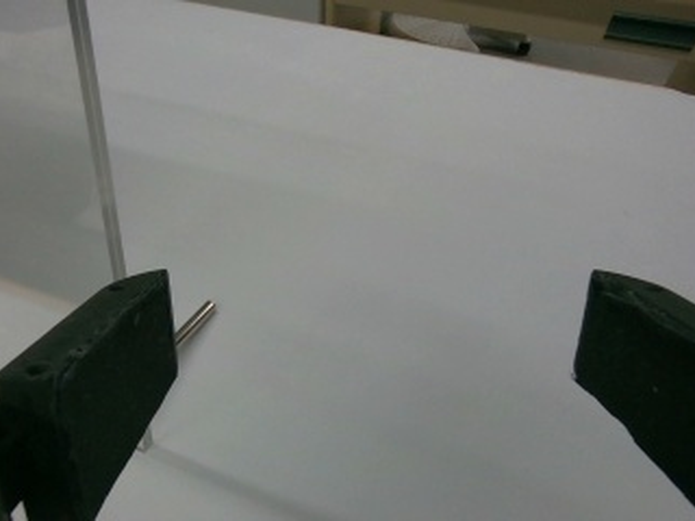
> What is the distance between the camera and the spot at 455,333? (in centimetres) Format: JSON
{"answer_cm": 21.5}
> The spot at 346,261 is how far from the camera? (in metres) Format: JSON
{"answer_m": 0.245}
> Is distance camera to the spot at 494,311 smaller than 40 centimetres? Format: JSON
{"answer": true}
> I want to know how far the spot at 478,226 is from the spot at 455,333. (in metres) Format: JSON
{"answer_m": 0.080}
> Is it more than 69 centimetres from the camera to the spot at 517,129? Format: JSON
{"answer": false}
